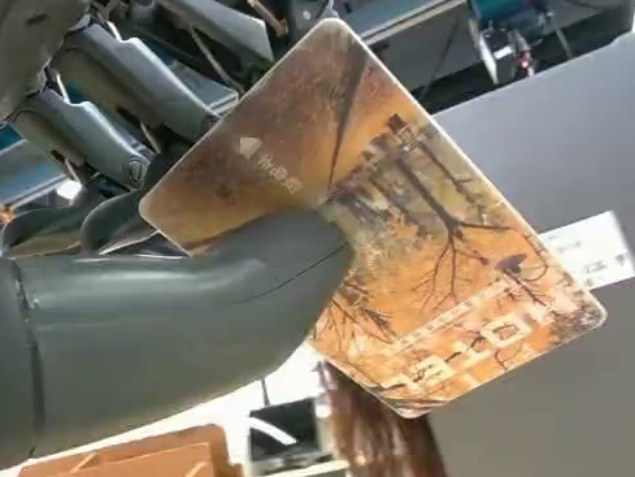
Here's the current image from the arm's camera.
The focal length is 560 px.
Judging by eye, the spot at pixel column 549, row 147 is 25.7 cm from the camera.
Judging by eye, the spot at pixel column 556, row 105 is 25.8 cm from the camera.
Judging by eye, the spot at pixel column 538, row 450 is 24.4 cm from the camera.
Judging by eye, the spot at pixel column 498, row 7 is 195.5 cm from the camera.
